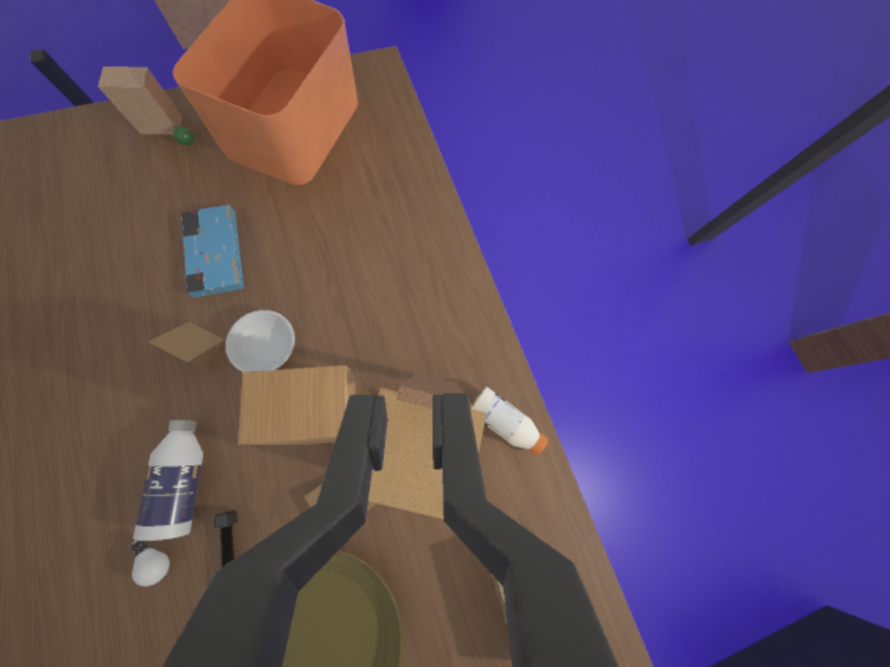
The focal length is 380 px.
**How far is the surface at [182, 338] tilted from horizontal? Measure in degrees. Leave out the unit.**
43

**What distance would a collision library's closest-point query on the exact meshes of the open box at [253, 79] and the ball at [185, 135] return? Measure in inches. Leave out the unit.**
1.7

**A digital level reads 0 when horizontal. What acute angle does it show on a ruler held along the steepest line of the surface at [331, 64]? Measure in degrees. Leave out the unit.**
90

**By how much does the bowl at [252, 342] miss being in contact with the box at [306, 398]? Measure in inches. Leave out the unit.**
2.2

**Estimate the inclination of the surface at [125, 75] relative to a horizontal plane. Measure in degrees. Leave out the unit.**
0

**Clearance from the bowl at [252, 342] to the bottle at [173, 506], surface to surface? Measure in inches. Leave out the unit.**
3.3

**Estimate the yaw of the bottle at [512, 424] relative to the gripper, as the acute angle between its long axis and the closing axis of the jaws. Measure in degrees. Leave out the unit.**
37

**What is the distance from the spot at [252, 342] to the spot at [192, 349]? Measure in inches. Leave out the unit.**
3.0

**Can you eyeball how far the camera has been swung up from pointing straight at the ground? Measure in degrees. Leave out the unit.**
17

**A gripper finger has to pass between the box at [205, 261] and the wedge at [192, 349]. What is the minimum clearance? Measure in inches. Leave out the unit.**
1.5

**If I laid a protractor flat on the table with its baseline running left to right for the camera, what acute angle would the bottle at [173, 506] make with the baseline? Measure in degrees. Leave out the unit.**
90

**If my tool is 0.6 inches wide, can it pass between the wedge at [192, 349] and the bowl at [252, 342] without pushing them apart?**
yep

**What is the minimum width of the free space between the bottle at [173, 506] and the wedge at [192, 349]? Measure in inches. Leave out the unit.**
3.0

